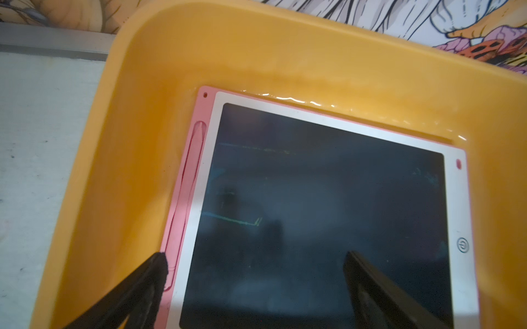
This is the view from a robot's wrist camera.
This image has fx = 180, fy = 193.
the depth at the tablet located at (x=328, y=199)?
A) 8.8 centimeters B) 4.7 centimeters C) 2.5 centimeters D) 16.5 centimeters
D
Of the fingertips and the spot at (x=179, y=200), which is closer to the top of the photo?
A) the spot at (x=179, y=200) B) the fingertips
A
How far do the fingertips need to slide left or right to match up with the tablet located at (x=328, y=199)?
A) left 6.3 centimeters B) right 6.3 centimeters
B
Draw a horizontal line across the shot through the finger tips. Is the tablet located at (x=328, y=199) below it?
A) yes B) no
B
